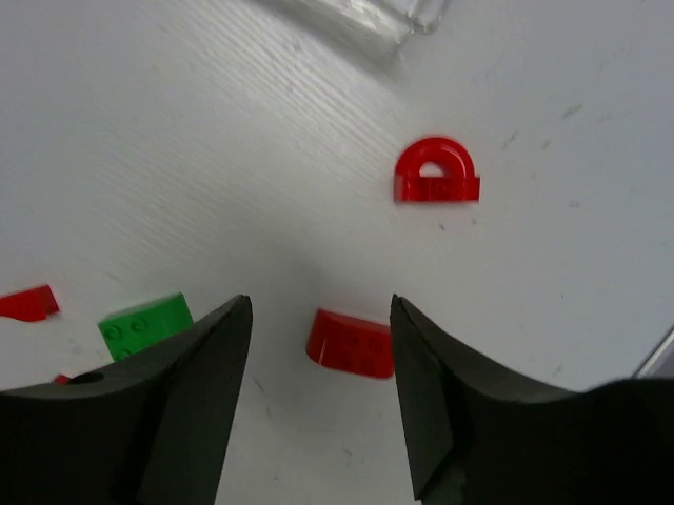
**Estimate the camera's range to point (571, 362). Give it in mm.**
299

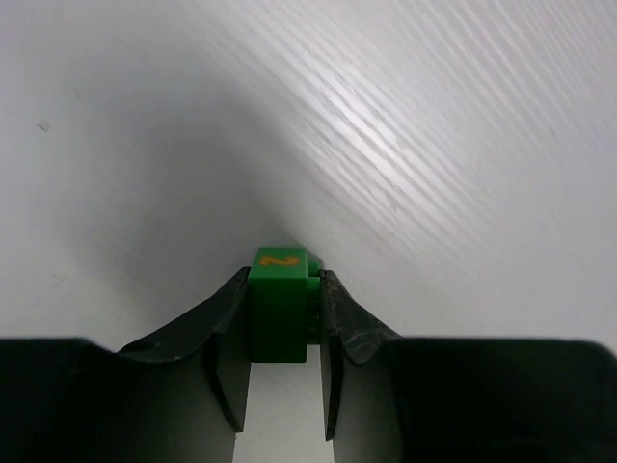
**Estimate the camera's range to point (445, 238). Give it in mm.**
156

